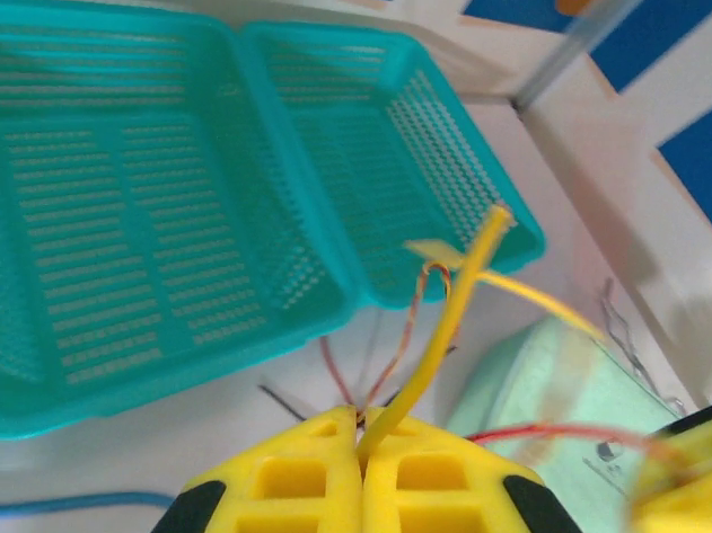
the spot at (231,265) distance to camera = 44.6 centimetres
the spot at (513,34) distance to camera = 72.0 centimetres
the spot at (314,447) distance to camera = 7.4 centimetres
